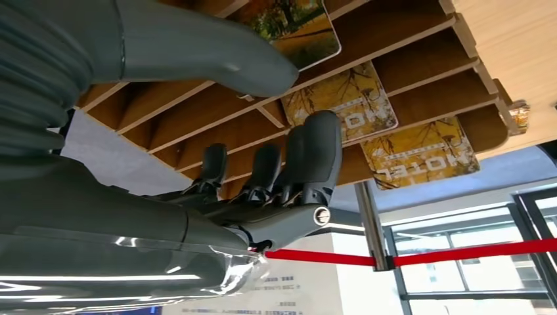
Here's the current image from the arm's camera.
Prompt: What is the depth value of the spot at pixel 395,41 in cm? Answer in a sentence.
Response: The estimated depth of the spot at pixel 395,41 from the camera is 14.8 cm.

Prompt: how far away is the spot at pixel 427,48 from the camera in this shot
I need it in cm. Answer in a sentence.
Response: The image puts the spot at pixel 427,48 at a depth of 16.9 cm.

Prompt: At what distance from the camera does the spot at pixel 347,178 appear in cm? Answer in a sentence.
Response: The spot at pixel 347,178 lies at roughly 21.9 cm from the camera.

